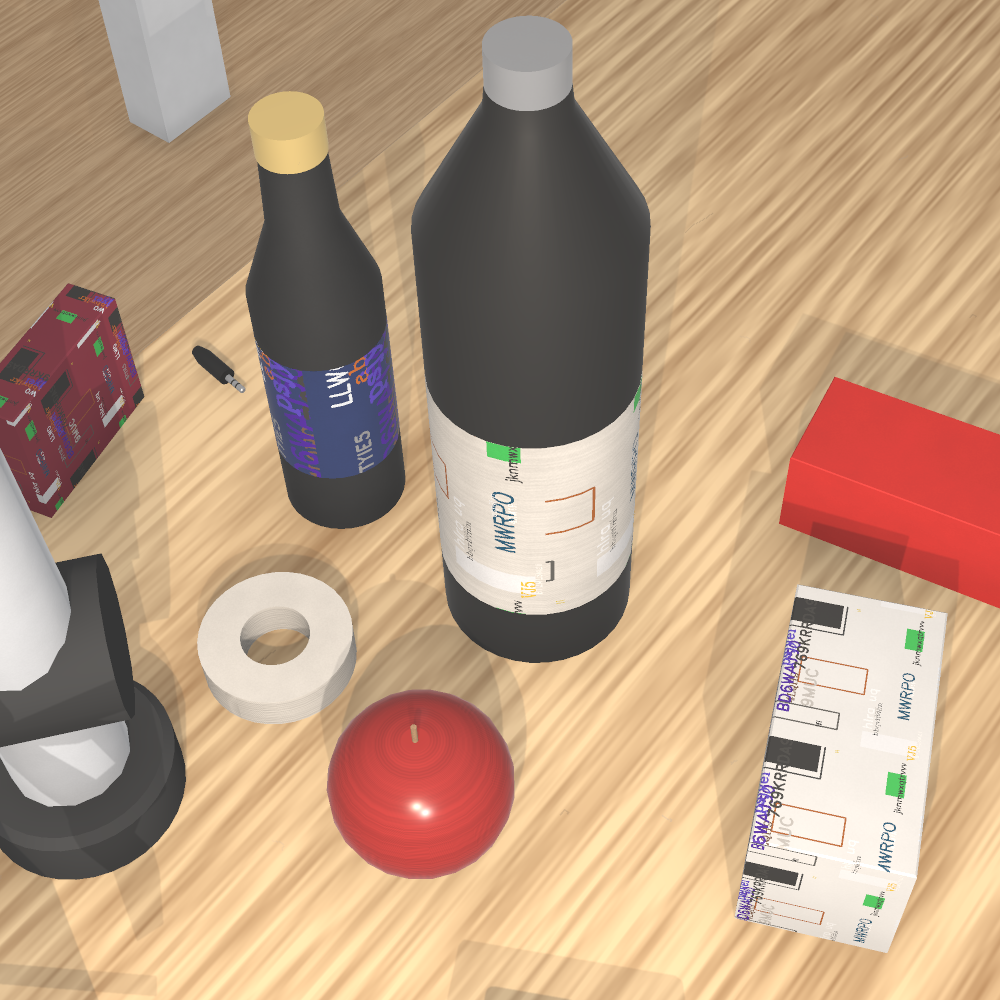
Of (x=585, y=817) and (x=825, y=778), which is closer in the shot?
(x=825, y=778)

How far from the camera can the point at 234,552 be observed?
31.71 inches

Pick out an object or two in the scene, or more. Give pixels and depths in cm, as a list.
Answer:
- bottle (533,355): 59.8 cm

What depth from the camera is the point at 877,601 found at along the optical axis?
2.266 feet

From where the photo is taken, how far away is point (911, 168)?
96.3 centimetres

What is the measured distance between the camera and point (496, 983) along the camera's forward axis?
0.668m

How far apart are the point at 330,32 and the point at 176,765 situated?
191.2cm

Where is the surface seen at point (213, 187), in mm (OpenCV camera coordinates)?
(-388, -423, 2234)

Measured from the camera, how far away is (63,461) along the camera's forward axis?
0.814 metres

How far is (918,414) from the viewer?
0.780m

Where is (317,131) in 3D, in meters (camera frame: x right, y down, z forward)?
(-0.071, -0.144, 0.645)

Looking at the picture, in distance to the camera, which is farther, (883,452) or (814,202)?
(814,202)

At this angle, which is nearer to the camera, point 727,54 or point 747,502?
point 747,502

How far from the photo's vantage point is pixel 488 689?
753 mm

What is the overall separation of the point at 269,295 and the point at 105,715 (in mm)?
191

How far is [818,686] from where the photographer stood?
666 mm

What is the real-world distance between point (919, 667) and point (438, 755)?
7.81 inches

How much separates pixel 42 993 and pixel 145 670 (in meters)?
0.155
